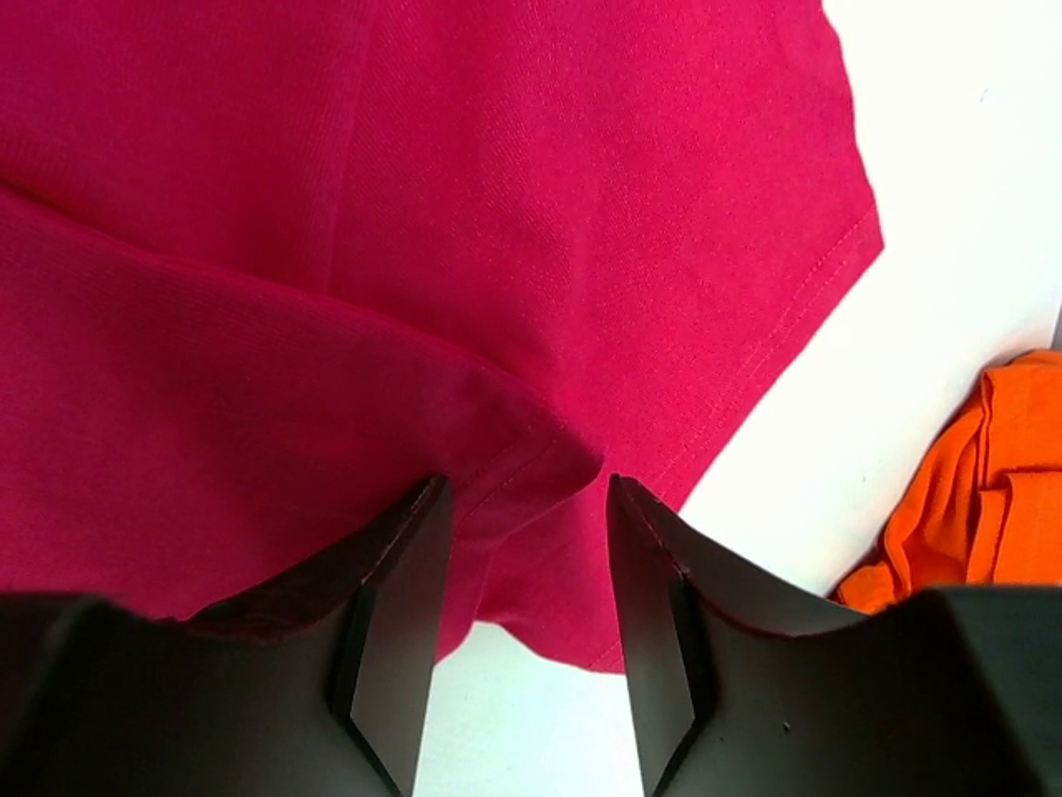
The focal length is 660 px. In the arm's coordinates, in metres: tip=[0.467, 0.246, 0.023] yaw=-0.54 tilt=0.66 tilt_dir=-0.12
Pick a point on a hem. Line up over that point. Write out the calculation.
Hem: pixel (516, 439)
Going straight down, the gripper lands at: (523, 485)
Offset right in the image ≈ 0.000 m
Offset up in the image ≈ 0.014 m
Image right, in the arm's axes = (cos(yaw), sin(yaw)) = (cos(-0.54), sin(-0.54)) = (0.858, -0.514)
Image up, in the arm's axes = (-sin(yaw), cos(yaw)) = (0.514, 0.858)
Move = offset right · image right + offset up · image up = 0.000 · (0.858, -0.514) + 0.014 · (0.514, 0.858) = (0.007, 0.012) m
New position = tip + move = (0.467, 0.246) + (0.007, 0.012) = (0.474, 0.258) m
Distance to move = √(0.007² + 0.012²) = 0.014 m
Lined up before the move (within 0.02 m)? 0.014 < 0.02, so yes
